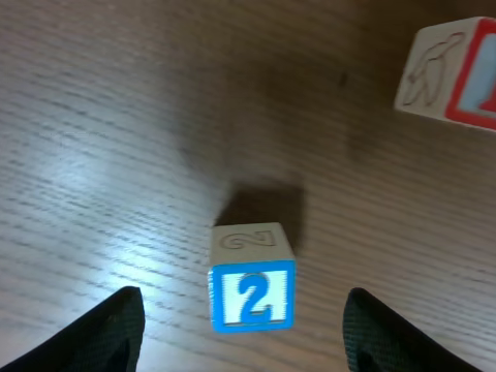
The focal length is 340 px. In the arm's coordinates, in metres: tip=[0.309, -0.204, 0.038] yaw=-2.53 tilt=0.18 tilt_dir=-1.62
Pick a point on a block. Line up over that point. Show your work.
Block: pixel (482, 60)
Spot straight below the gripper: (231, 269)
Error right in the picture ≈ 0.072 m
Error up in the picture ≈ 0.067 m
Picture right, in the arm's axes = (cos(yaw), sin(yaw)) = (cos(-2.53), sin(-2.53)) = (-0.819, -0.574)
Picture up, in the arm's axes = (-sin(yaw), cos(yaw)) = (0.574, -0.819)
Move = error right · picture right + error up · picture up = 0.072 · (-0.819, -0.574) + 0.067 · (0.574, -0.819) = (-0.021, -0.096) m
New position = tip + move = (0.309, -0.204) + (-0.021, -0.096) = (0.288, -0.300) m
Distance to move = √((-0.021)² + (-0.096)²) = 0.098 m
Lined up already (within 0.02 m)? 0.098 ≥ 0.02, so no
